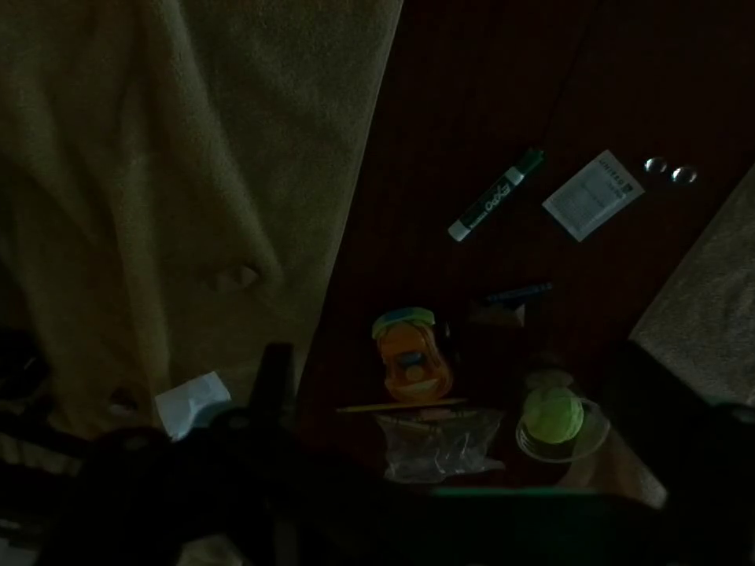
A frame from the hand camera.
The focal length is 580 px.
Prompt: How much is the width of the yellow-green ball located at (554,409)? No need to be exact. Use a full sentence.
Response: The real width of the yellow-green ball located at (554,409) is roughly 62 millimeters.

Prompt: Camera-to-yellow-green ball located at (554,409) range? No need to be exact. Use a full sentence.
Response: The camera is separated from the yellow-green ball located at (554,409) by 611 millimeters.

